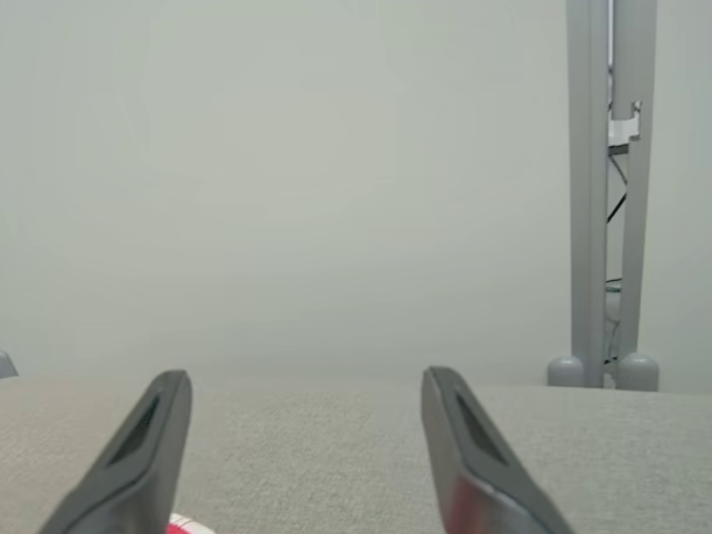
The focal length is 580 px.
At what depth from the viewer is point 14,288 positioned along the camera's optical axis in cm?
92.0

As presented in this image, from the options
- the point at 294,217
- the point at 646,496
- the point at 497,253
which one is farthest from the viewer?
the point at 294,217

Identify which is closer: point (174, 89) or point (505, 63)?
point (505, 63)

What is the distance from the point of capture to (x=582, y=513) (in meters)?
0.27

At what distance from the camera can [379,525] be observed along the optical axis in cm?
27.3

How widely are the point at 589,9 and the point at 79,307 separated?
78.5 centimetres

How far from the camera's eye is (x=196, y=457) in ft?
1.16

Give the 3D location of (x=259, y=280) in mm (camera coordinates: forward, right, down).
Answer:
(760, -131, 18)

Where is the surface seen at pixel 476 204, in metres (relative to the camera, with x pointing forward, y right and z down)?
(0.639, 0.125, -0.065)

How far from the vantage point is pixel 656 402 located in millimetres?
363

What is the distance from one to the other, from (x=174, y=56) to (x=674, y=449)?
63.7cm

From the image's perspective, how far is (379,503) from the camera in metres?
0.29

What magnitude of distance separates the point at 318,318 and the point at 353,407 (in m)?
0.36

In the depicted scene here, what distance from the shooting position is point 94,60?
0.72 meters

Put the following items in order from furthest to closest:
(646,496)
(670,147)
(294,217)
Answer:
(294,217) > (670,147) > (646,496)

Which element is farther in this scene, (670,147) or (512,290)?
(512,290)

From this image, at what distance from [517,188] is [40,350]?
83.3 cm

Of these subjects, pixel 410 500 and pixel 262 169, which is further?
pixel 262 169

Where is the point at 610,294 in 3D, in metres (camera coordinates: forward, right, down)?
(0.642, 0.269, 0.031)

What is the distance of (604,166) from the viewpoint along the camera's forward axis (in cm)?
59.5

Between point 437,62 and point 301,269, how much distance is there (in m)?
0.28

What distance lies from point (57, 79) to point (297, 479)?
668mm

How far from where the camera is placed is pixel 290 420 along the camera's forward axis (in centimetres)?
38.9
